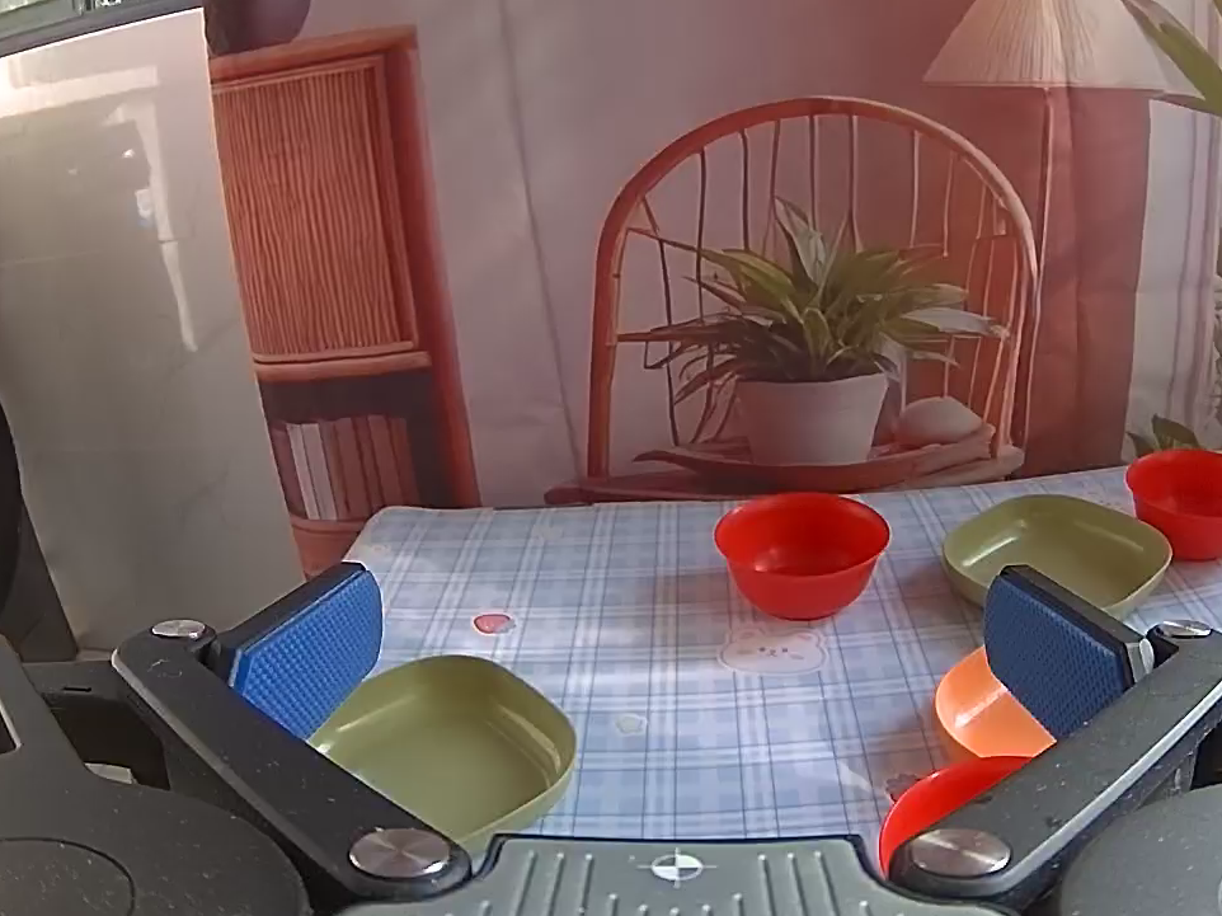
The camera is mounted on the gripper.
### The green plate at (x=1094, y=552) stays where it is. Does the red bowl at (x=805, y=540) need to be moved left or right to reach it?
Right.

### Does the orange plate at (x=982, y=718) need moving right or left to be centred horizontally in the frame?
Left.

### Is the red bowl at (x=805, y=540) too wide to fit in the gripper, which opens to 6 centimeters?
Yep.

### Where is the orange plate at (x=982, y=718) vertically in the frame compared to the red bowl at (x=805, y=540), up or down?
Down.

